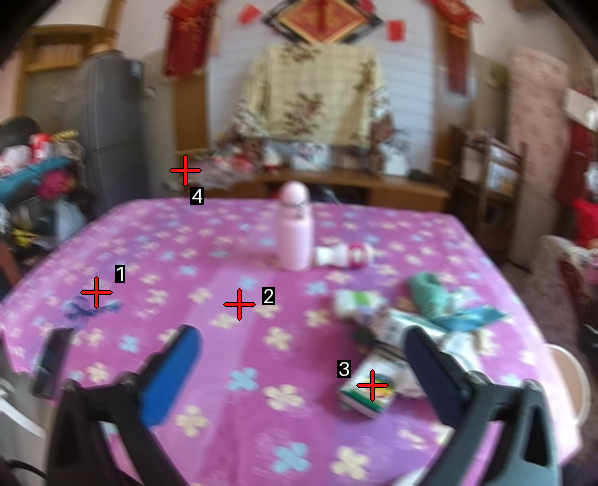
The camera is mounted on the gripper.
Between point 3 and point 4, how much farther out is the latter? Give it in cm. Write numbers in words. one hundred sixty-one centimetres
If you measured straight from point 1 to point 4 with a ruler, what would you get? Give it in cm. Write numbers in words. one hundred seventy-one centimetres
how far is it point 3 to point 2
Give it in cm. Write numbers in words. twenty-five centimetres
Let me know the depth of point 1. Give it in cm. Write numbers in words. thirty-eight centimetres
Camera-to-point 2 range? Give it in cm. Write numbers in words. thirty-eight centimetres
